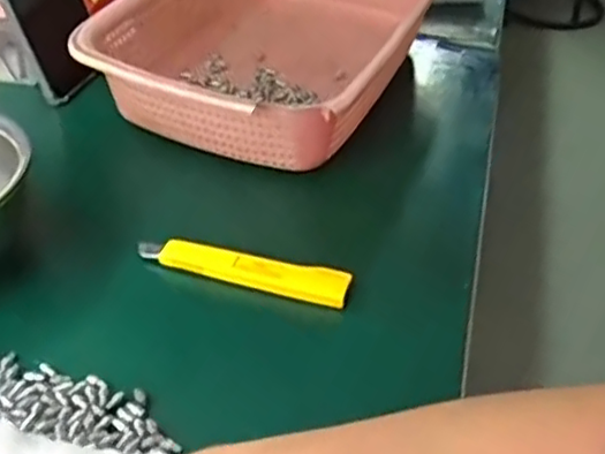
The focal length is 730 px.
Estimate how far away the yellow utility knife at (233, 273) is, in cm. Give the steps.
Edge pixels: (137, 245), (347, 291)
True size parallel to the image plane ≈ 12.7 cm
Apparent size = √((347 − 137)² + (291 − 245)²) = 215 px
Distance from the camera = focal length × true size / apparent size = 730 × 12.7 / 215 = 43.1 cm
